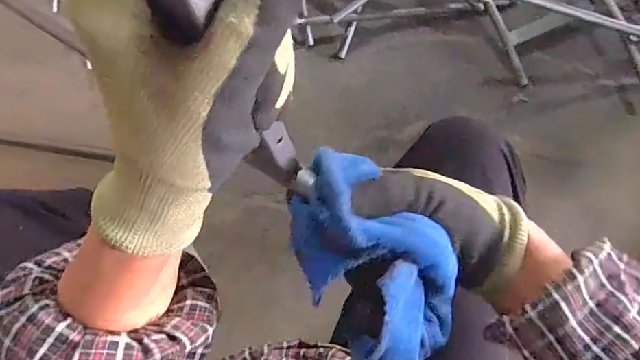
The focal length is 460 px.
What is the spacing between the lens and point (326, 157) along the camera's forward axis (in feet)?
0.931

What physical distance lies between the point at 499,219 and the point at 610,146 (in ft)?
2.853

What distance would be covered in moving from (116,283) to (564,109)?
3.467ft

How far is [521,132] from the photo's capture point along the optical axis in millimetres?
1042

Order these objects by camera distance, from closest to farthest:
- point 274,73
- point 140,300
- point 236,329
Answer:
point 274,73
point 140,300
point 236,329

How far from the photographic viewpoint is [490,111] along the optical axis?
969 millimetres

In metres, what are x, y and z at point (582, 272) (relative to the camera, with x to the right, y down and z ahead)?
(0.164, 0.058, 0.276)

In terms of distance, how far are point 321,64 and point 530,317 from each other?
2.726 ft

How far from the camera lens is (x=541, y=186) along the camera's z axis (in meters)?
1.006

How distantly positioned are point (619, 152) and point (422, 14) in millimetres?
531

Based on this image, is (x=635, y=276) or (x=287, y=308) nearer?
(x=635, y=276)

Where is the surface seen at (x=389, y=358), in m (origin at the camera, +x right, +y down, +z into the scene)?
(0.040, 0.102, 0.263)

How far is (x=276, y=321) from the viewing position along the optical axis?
3.079 ft

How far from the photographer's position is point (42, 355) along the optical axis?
231mm

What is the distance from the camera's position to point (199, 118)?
0.547ft

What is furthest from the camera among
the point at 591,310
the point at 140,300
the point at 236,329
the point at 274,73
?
the point at 236,329

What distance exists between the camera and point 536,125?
1.035 metres

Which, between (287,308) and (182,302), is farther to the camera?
(287,308)

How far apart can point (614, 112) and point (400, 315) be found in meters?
0.978

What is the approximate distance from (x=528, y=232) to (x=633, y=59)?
848 mm

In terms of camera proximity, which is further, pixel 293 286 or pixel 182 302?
pixel 293 286

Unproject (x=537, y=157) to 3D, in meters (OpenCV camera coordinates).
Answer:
(0.499, -0.052, 1.010)

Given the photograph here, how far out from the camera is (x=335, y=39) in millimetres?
1011
